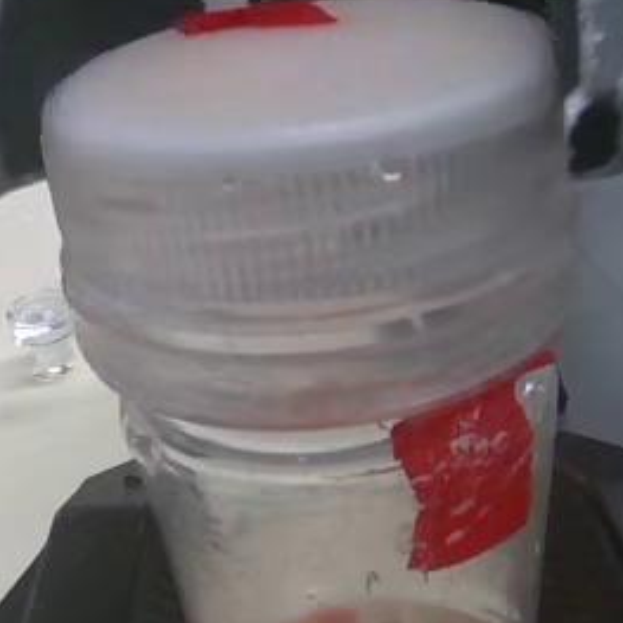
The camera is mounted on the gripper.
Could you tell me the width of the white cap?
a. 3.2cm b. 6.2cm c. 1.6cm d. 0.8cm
a

